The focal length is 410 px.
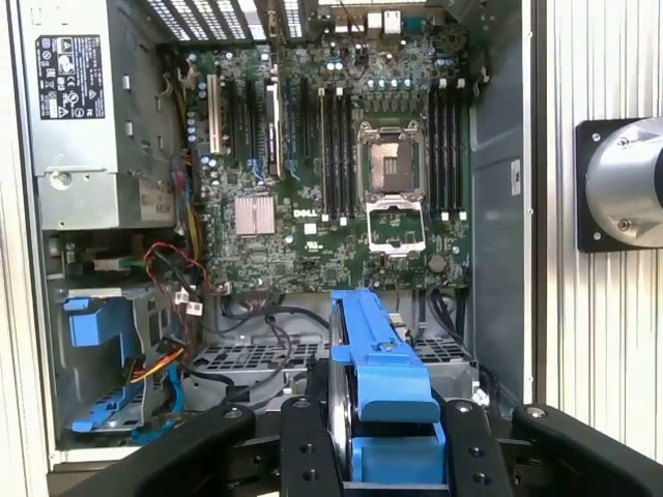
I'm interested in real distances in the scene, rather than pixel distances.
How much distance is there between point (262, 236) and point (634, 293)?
471 mm

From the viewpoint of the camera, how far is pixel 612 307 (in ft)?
1.688

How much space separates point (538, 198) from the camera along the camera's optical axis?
336 millimetres

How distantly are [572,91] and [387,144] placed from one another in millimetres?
240

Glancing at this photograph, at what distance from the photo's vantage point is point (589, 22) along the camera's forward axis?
19.09 inches

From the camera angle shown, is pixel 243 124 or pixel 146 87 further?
pixel 243 124

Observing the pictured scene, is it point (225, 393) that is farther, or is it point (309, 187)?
point (309, 187)

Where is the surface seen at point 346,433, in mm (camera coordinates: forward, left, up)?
(102, -4, -45)

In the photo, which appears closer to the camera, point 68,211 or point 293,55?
point 68,211

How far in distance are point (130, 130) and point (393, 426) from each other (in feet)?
1.118

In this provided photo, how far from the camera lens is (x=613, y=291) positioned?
0.514 meters

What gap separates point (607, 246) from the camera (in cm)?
50.2

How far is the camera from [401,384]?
0.100 meters

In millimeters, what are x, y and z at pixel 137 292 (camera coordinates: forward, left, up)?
(359, 170, -34)

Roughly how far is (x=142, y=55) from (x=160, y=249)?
18.0 cm

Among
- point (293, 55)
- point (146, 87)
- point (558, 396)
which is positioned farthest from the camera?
point (558, 396)

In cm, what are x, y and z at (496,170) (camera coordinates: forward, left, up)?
(40.6, -16.5, 8.4)

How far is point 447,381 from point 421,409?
336 mm

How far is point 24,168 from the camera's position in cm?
31.9

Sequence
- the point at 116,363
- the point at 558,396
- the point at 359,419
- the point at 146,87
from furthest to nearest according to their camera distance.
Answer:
the point at 558,396 → the point at 116,363 → the point at 146,87 → the point at 359,419

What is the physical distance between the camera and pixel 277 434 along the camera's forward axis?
0.339ft

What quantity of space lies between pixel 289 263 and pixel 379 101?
21.0 cm

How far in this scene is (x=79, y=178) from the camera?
0.323 meters
